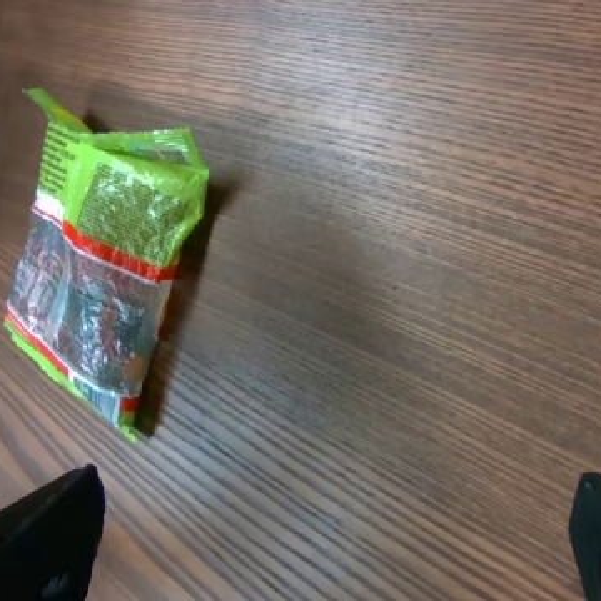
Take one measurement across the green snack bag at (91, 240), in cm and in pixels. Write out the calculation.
True size: about 14.6 cm
Opposite edges: (55, 379), (121, 132)
Apparent size = sqrt((121 - 55)^2 + (379 - 132)^2) = 256 px
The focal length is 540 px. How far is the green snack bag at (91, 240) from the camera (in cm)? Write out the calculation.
Depth = focal length * true size / apparent size = 540 * 14.6 / 256 = 30.8 cm
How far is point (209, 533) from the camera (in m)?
0.281
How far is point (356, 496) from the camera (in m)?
0.239
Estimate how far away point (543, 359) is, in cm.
20.1
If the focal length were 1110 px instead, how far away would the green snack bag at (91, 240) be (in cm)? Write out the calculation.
Depth = focal length * true size / apparent size = 1110 * 14.6 / 256 = 63.3 cm
